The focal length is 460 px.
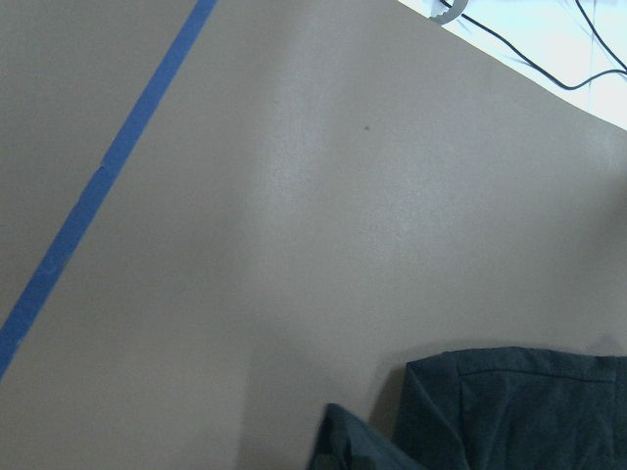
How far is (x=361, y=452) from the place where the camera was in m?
0.164

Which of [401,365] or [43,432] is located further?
[401,365]

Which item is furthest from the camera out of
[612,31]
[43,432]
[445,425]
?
[612,31]

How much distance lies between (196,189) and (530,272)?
218 mm

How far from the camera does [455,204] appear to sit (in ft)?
0.968

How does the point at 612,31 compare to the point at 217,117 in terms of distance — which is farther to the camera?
the point at 612,31

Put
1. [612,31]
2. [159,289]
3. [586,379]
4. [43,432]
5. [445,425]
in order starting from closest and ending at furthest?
1. [43,432]
2. [159,289]
3. [445,425]
4. [586,379]
5. [612,31]

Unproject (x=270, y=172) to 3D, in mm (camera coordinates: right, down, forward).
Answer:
(-24, -37, 256)

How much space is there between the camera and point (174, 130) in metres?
0.244

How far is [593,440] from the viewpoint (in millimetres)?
277

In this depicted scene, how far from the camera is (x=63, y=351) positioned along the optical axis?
0.646ft

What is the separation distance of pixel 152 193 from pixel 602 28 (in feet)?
2.179

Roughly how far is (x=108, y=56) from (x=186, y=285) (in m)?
0.131

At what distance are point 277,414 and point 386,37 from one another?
25.5 centimetres

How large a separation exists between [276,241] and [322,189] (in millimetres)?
44

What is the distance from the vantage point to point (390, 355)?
249mm

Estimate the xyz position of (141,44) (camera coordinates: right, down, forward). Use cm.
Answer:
(-9.6, -10.7, 25.2)

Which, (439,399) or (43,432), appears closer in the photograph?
(43,432)

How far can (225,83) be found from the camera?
263 mm

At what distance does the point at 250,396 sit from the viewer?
218 millimetres

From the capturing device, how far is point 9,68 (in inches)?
8.83

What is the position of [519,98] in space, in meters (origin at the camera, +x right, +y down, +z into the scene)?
(0.157, -0.106, 0.348)

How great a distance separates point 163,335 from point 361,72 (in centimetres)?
20.5
